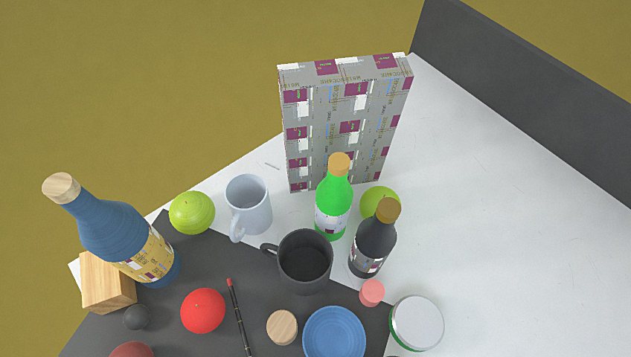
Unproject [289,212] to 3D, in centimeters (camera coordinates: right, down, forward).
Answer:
(-5.1, 6.7, 69.2)

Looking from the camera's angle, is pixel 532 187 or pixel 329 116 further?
pixel 532 187

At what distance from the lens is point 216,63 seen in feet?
6.99

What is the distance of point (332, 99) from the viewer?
0.49 meters

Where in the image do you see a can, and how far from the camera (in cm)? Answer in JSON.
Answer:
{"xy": [417, 323], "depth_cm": 55.9}

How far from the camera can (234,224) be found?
576 millimetres

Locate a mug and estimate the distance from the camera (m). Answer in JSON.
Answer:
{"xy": [248, 196], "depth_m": 0.675}

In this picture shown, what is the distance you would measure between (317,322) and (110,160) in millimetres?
1606

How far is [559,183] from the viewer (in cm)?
73.9

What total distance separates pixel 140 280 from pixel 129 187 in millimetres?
1286

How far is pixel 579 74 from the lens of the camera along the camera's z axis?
663 millimetres

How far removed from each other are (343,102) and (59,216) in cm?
165.8

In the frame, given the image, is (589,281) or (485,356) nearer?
(485,356)

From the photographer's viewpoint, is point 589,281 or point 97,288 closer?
point 97,288

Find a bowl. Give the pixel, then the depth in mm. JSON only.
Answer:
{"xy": [333, 334], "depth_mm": 577}

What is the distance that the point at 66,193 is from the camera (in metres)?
0.37

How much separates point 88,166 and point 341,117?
167.9 centimetres

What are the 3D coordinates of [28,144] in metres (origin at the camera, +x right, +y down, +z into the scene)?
(-1.471, -0.174, 1.800)

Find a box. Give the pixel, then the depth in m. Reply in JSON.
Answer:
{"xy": [341, 114], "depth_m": 0.527}

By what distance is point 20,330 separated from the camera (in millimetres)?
1359

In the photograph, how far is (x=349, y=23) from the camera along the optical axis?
2.35m
